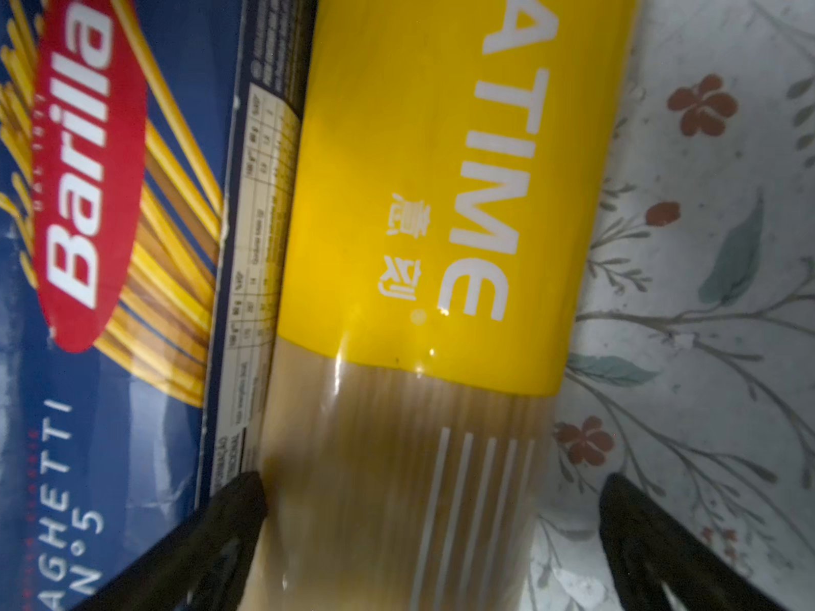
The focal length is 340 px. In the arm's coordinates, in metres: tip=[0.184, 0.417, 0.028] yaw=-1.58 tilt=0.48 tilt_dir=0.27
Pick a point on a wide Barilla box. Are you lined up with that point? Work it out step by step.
Wide Barilla box: at (141, 100)
Where the gripper would land: (427, 493)
Offset right in the image: about -0.060 m
Offset up in the image: about 0.091 m
Image right, in the arm's axes = (cos(yaw), sin(yaw)) = (cos(-1.58), sin(-1.58)) = (-0.009, -1.000)
Image up, in the arm's axes = (-sin(yaw), cos(yaw)) = (1.000, -0.009)
Move = offset right * image right + offset up * image up = -0.060 * (-0.009, -1.000) + 0.091 * (1.000, -0.009) = (0.092, 0.059) m
Target = tip + move = (0.184, 0.417) + (0.092, 0.059) = (0.276, 0.476) m
Length of the move = sqrt(0.092^2 + 0.059^2) = 0.109 m
Lined up (within 0.02 m)? 0.109 >= 0.02, so no
